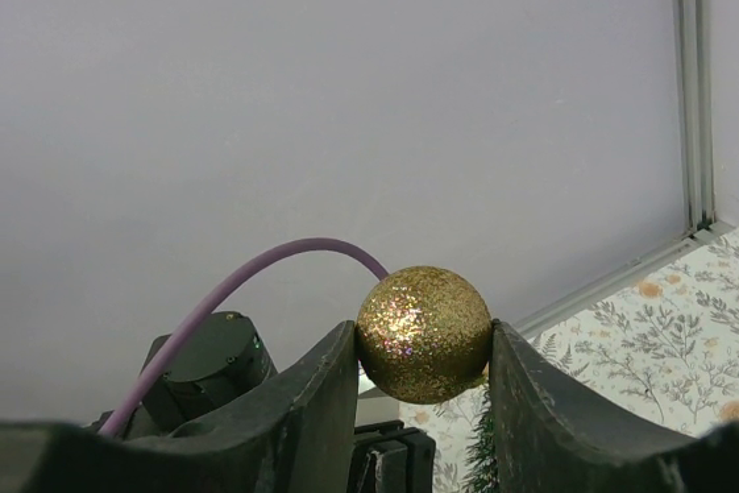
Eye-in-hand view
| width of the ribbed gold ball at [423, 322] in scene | 4 centimeters |
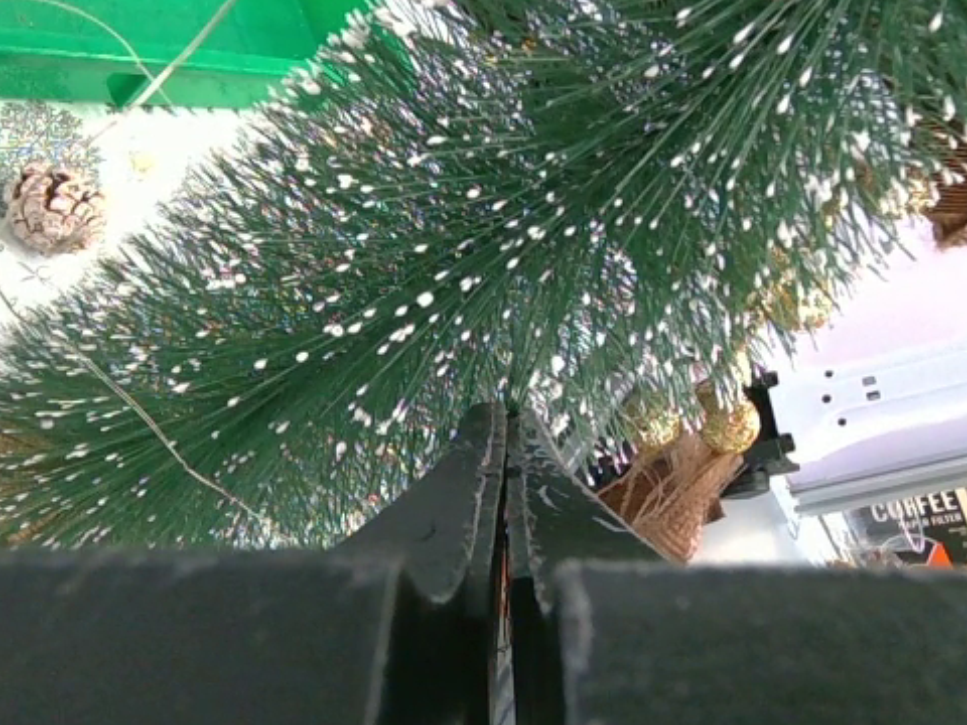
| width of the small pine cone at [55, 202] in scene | 4 centimeters |
